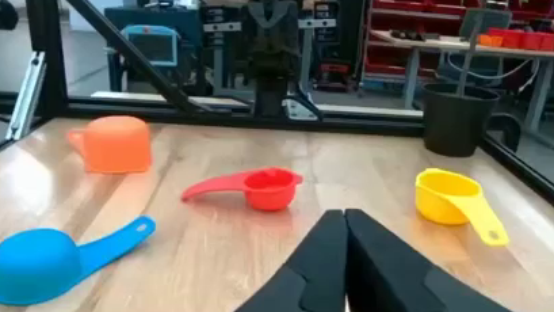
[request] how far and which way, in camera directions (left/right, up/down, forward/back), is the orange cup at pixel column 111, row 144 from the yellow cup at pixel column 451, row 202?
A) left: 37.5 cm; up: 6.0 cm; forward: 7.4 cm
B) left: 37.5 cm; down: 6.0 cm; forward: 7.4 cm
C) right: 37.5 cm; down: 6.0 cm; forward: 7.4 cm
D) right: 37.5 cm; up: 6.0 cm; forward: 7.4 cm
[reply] A) left: 37.5 cm; up: 6.0 cm; forward: 7.4 cm
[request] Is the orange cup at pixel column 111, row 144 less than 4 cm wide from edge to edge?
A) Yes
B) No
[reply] B) No
